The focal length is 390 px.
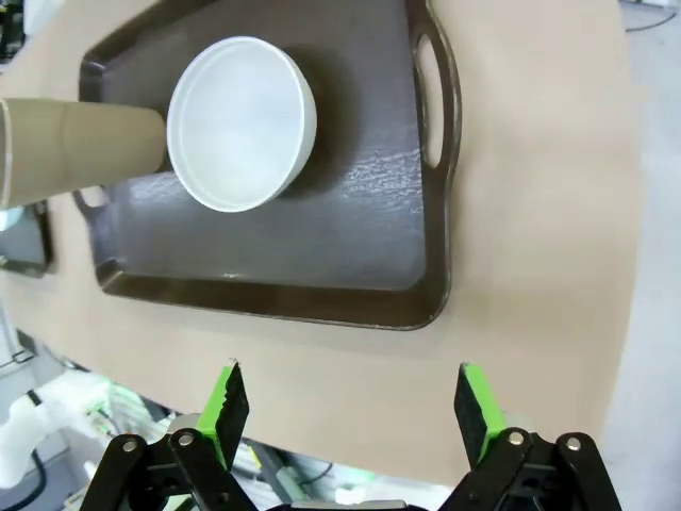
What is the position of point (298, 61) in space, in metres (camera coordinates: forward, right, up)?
(0.255, -0.032, 0.146)

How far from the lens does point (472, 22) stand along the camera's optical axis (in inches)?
8.03

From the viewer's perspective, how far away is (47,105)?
0.678 feet

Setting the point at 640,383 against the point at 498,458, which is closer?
the point at 498,458

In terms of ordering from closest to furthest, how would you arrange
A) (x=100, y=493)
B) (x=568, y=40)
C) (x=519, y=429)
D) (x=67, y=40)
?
(x=100, y=493) → (x=519, y=429) → (x=568, y=40) → (x=67, y=40)

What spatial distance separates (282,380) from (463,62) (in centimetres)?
29.3

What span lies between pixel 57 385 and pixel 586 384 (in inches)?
39.17

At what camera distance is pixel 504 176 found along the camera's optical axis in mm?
222

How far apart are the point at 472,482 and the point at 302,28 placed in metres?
0.286

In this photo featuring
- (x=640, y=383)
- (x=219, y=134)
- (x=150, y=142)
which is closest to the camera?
(x=219, y=134)

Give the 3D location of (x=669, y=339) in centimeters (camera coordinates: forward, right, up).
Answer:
(79.6, 92.8, -21.9)

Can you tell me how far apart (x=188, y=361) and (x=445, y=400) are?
0.269 meters

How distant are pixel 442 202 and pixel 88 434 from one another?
0.980m

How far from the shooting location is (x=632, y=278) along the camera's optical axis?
0.199 meters

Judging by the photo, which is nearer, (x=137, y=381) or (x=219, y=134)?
(x=219, y=134)

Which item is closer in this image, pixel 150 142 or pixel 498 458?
pixel 498 458

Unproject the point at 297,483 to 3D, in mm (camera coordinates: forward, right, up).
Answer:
(546, -72, -355)

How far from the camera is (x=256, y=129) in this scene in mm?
270

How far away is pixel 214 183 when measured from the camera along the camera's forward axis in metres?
0.268

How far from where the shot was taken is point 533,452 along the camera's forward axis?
0.291ft

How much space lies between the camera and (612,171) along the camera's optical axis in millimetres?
192

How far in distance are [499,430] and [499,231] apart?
0.162m

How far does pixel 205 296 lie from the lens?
0.324 metres
